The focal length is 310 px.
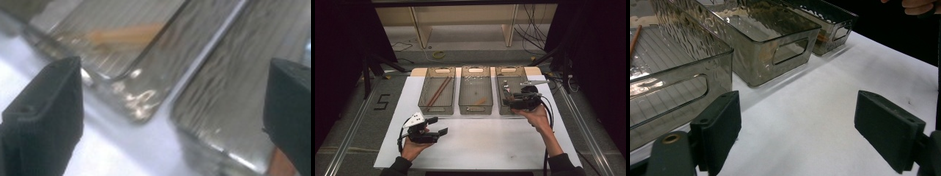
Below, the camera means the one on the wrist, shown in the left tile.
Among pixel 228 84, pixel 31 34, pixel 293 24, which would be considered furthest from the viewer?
pixel 293 24

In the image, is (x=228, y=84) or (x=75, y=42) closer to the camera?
(x=228, y=84)

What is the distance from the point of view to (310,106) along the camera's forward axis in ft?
0.258

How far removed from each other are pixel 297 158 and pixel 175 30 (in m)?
0.139

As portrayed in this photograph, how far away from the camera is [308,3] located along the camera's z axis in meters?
0.278

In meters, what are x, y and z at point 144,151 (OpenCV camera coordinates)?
(-0.009, 0.048, 0.240)

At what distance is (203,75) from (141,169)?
9.3 centimetres

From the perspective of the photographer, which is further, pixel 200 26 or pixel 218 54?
pixel 200 26

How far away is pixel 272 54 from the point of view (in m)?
0.260

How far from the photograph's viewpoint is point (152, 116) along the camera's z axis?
253mm

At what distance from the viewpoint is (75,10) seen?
323mm

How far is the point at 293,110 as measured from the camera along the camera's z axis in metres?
0.086

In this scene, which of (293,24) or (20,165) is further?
(293,24)

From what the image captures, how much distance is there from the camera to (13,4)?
0.867ft

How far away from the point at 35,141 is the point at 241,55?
0.201 metres

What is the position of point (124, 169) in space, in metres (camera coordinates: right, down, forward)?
(-0.023, 0.061, 0.236)

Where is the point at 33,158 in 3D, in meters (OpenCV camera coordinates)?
(-0.026, 0.015, 0.067)

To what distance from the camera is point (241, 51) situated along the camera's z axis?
0.234 m

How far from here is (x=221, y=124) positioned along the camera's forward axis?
0.237 meters

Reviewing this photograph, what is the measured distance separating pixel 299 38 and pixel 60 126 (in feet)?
0.794

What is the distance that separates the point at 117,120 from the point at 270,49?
14.3 cm

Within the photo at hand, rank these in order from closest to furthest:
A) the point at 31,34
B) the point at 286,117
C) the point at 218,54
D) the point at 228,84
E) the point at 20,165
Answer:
the point at 20,165
the point at 286,117
the point at 218,54
the point at 31,34
the point at 228,84

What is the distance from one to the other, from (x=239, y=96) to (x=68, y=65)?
0.182 m
